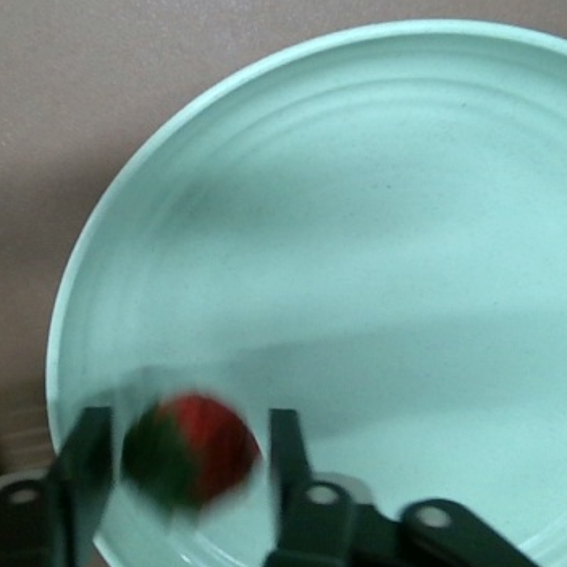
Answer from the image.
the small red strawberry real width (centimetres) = 2.8
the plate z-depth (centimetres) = 17.9
